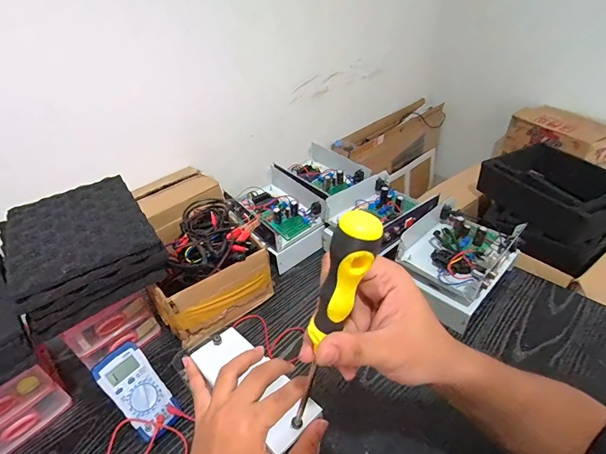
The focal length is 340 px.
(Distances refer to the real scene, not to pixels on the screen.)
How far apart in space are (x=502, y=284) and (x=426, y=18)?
3.811ft

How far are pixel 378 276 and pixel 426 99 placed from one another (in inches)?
75.64

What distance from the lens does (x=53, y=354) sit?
630 millimetres

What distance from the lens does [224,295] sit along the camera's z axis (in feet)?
1.97

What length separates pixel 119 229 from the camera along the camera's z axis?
20.70 inches

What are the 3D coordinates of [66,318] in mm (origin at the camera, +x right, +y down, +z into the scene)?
(-341, 131, 472)

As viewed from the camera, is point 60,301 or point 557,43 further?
point 557,43

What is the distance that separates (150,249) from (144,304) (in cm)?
13.1

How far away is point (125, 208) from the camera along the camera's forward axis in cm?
56.9

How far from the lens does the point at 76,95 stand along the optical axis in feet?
3.79

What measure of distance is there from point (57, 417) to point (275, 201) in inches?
22.35

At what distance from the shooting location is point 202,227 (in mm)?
673

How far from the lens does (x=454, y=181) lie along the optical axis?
0.99 m

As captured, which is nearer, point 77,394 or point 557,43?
point 77,394

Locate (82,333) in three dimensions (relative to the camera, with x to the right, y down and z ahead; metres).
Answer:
(-0.363, 0.176, 0.542)

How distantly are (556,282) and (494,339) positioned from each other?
20.7 cm

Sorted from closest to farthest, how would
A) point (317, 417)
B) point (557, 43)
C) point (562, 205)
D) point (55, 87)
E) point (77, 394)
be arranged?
point (317, 417)
point (77, 394)
point (562, 205)
point (557, 43)
point (55, 87)

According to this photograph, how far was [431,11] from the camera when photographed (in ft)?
4.37

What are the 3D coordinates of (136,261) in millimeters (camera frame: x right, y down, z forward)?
(-256, 53, 510)

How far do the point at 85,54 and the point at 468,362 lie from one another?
139.6cm

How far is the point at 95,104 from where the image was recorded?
1202mm

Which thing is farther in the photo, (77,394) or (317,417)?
(77,394)

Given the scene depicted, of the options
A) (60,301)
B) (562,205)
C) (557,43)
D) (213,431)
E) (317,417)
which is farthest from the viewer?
(557,43)
